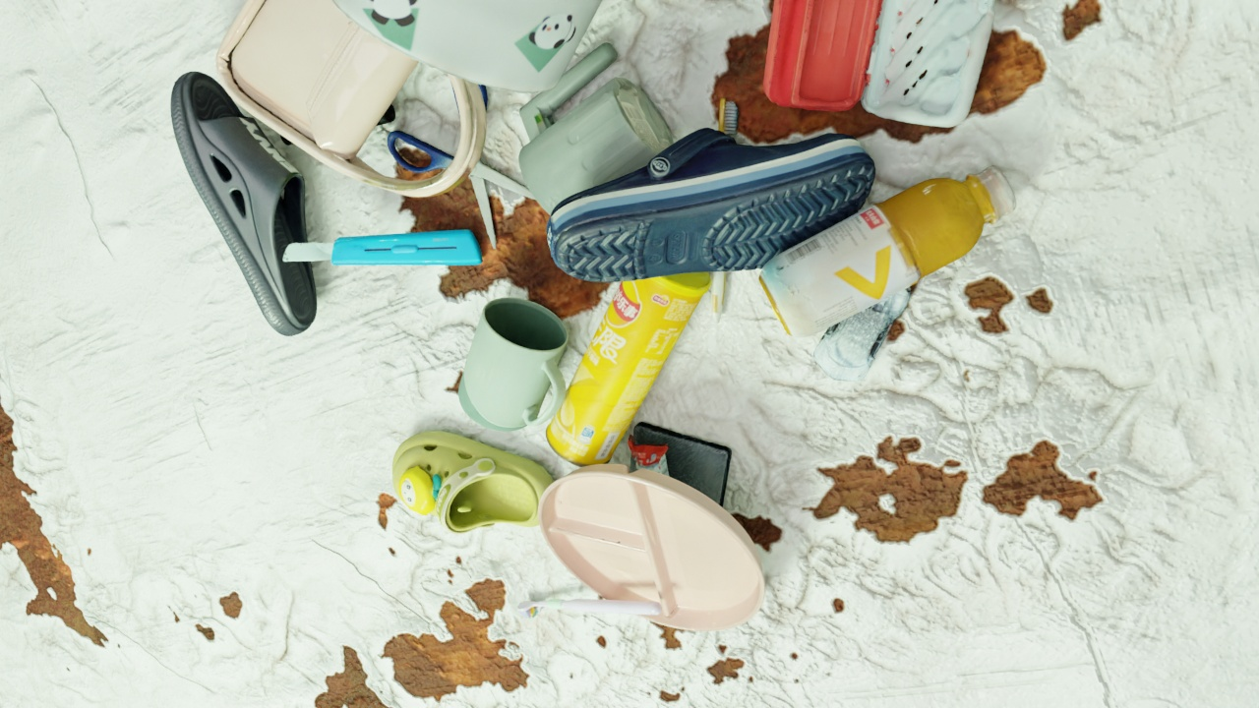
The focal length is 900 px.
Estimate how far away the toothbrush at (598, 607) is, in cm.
93.9
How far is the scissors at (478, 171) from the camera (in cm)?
83.4
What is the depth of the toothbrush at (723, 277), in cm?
75.9
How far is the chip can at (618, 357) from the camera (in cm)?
81.1
